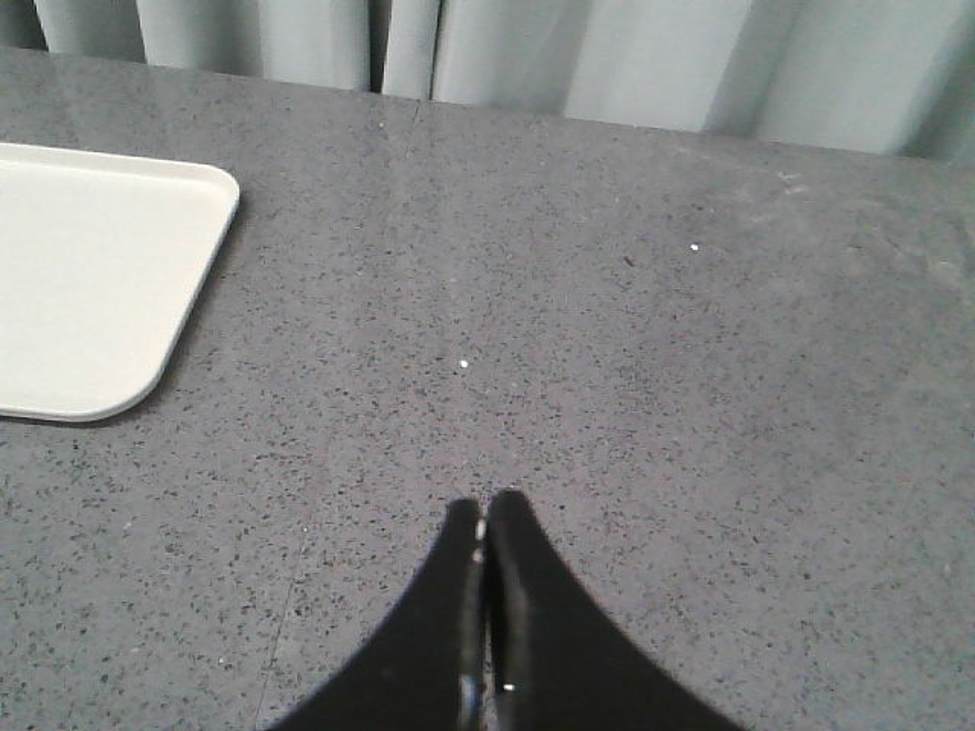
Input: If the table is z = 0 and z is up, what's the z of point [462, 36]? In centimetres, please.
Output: It's 5.4 cm up.
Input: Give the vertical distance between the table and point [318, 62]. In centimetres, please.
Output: It's 1.7 cm up.
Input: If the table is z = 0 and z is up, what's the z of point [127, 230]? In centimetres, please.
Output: Its height is 0.0 cm.
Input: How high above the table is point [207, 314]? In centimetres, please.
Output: Its height is 0.0 cm.
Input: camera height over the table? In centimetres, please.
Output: It's 31.1 cm up.
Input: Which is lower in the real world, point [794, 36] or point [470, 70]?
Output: Point [470, 70] is lower.
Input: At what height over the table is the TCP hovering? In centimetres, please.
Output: The tips are 20.7 cm up.
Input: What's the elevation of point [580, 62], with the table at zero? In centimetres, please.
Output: It's 3.6 cm up.
